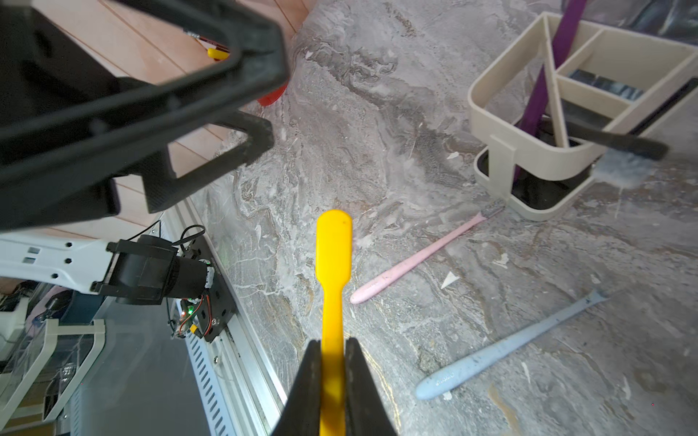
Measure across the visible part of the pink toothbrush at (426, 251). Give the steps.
Actual size ≈ 18.8 cm
Opposite edges: (351, 302), (502, 201)
Size in pixels = sqrt((502 - 351)^2 + (302 - 201)^2) = 182 px
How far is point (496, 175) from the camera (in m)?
0.215
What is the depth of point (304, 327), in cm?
32.0
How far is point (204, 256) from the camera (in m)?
0.472
